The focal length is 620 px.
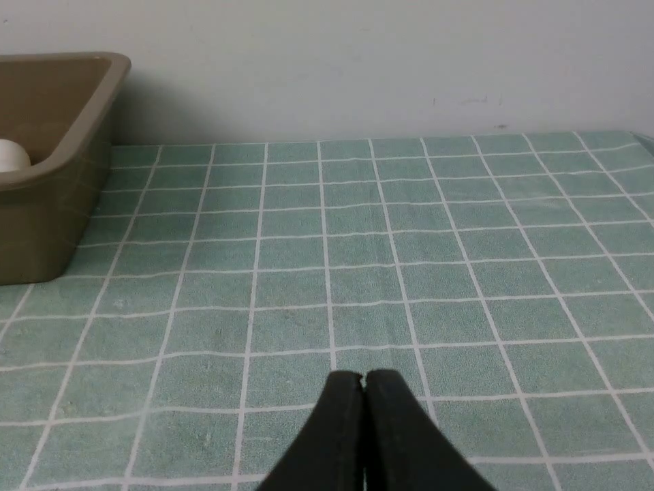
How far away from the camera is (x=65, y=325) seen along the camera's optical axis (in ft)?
1.22

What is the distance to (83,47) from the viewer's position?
1.759ft

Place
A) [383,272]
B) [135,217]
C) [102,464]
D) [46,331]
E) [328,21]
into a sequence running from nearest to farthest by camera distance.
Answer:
[102,464], [46,331], [383,272], [135,217], [328,21]

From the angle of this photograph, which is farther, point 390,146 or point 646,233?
point 390,146

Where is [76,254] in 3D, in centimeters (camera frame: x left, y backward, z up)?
(17.4, -43.6, -0.6)

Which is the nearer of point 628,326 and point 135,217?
point 628,326

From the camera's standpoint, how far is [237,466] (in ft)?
0.94

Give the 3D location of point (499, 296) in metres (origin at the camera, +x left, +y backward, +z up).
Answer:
(-0.108, -0.383, -0.032)

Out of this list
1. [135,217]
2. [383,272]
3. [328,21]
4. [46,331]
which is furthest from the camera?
[328,21]

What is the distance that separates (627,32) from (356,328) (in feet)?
1.25

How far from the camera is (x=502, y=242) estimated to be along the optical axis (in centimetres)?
43.2

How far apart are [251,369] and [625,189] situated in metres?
0.34

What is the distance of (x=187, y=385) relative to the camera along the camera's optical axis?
0.33 m

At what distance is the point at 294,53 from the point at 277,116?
0.199 ft

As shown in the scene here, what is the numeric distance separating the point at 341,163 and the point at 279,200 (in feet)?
0.27

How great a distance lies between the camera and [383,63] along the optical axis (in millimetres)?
550

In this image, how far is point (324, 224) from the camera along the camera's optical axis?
0.46 meters

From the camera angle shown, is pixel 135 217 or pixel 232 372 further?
pixel 135 217

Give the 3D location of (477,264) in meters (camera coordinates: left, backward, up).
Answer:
(-0.101, -0.412, -0.013)

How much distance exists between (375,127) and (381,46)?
0.247 ft

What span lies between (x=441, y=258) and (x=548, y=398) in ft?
0.43

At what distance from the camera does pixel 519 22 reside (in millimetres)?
532

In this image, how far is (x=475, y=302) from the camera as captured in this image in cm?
37.9
